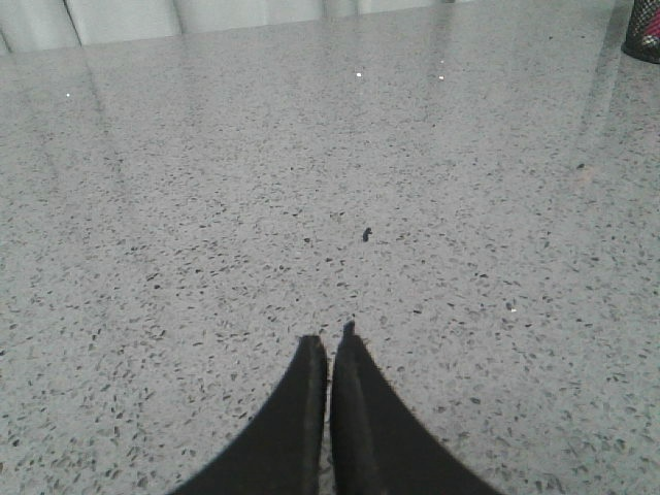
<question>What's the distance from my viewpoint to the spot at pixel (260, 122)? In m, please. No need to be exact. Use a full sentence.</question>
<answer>The distance from the camera to the spot at pixel (260, 122) is 0.34 m.</answer>
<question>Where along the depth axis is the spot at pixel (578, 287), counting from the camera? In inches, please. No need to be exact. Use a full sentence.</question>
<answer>The z-distance from the camera to the spot at pixel (578, 287) is 8 in.</answer>
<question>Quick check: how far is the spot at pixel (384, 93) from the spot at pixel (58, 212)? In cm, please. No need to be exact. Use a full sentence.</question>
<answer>The straight-line distance between the spot at pixel (384, 93) and the spot at pixel (58, 212) is 23 cm.</answer>
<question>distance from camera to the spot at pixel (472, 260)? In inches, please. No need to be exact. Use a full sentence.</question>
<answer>The distance between the lens and the spot at pixel (472, 260) is 8 in.</answer>
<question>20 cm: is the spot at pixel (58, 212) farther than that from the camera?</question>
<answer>yep</answer>
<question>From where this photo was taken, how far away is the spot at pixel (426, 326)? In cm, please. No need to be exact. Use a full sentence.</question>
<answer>The spot at pixel (426, 326) is at a depth of 18 cm.</answer>
